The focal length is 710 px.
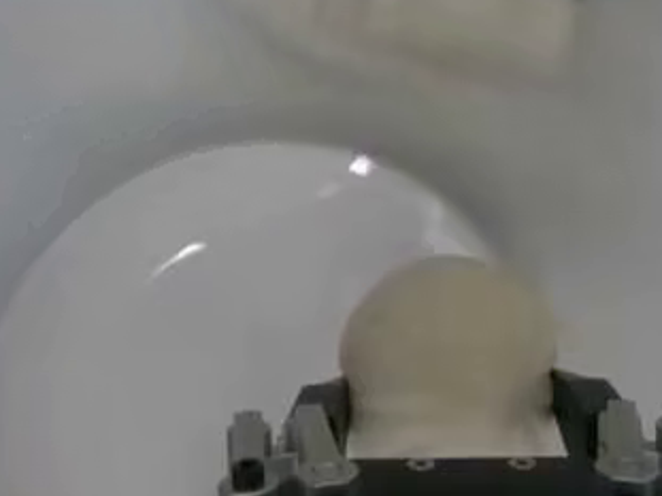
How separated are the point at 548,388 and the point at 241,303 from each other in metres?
0.227

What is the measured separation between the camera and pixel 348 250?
1.398 ft

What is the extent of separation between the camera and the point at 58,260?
383mm

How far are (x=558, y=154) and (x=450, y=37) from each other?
0.243 m

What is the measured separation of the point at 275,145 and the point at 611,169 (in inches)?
9.35

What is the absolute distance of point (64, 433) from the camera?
39.4 cm

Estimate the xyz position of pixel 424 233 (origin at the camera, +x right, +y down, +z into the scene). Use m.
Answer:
(0.058, -0.009, 0.430)

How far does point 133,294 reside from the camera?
402 millimetres

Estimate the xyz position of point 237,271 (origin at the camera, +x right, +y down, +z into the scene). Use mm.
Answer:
(-52, 13, 415)

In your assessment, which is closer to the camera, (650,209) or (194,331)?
(194,331)

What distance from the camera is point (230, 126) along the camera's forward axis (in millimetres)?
421

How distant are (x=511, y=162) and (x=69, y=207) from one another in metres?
0.269

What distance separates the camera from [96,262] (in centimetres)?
39.1

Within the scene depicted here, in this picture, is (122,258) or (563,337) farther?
(563,337)

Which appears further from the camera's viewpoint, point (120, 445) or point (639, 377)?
point (639, 377)

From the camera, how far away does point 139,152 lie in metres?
0.411

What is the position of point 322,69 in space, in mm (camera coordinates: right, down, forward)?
(-4, -109, 433)

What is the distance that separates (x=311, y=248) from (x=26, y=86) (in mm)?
176

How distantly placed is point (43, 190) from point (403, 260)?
0.669 ft

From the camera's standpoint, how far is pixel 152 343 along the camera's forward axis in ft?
1.331

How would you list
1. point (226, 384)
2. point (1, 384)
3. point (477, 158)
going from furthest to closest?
point (477, 158)
point (226, 384)
point (1, 384)

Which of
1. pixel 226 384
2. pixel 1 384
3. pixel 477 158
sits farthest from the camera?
pixel 477 158

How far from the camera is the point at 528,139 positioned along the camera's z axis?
0.461 metres
